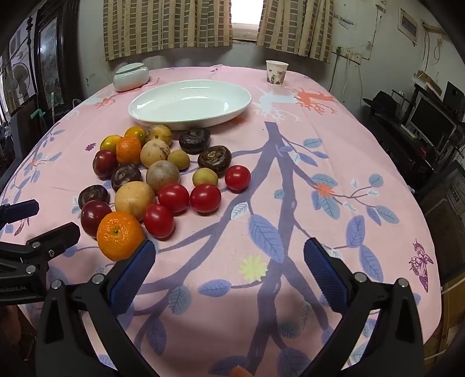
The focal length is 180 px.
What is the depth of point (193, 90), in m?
0.400
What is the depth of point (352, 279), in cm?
6.0
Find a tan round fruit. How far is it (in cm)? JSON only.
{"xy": [136, 195], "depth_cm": 15.8}
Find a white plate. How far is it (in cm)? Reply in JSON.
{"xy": [181, 105], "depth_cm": 35.3}
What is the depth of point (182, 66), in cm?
99.0
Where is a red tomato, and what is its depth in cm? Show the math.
Position in the image: (205, 197)
Endpoints: (190, 198), (221, 198)
Size in pixels = 221 - 190 = 31 px
Real size ≈ 3.0 cm
Depth = focal length · real size / size in pixels = 180 · 3.0 / 31 = 17.4 cm
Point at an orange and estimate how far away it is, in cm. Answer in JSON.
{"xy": [120, 233], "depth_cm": 12.3}
